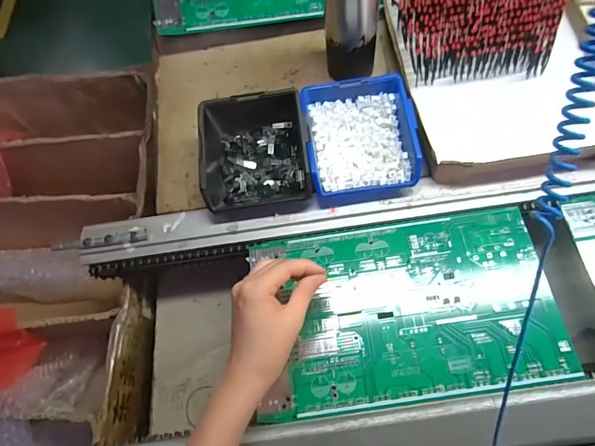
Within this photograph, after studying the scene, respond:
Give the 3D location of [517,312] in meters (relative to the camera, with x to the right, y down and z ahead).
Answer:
(0.219, 0.089, 0.378)

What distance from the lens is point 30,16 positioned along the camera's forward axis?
5.594 ft

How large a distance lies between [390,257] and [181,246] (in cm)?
23.6

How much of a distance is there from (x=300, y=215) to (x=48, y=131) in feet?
1.832

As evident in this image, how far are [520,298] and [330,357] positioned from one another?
0.661 feet

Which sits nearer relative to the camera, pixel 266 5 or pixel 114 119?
pixel 266 5

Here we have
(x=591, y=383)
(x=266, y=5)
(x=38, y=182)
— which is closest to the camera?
(x=591, y=383)

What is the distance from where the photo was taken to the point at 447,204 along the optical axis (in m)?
0.438

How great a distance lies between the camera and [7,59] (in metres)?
1.697

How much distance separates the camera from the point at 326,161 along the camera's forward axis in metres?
0.456

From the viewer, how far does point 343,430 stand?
0.352 m

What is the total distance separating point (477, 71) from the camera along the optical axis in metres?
0.467

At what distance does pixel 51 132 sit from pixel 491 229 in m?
0.751

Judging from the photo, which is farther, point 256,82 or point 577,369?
point 256,82

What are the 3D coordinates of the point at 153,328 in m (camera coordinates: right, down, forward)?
(-0.190, 0.141, 0.548)

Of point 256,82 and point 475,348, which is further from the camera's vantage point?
point 256,82

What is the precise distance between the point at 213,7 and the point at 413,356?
503 mm

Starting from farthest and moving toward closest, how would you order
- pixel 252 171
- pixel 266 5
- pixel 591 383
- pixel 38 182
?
pixel 38 182
pixel 266 5
pixel 252 171
pixel 591 383

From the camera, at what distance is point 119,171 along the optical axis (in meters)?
0.613

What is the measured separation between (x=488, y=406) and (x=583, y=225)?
0.227 meters

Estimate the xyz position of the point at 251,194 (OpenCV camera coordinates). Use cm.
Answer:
(-5.3, -3.3, 47.6)

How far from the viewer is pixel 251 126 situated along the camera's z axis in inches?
19.67

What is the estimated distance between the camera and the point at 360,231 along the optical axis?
0.446 meters
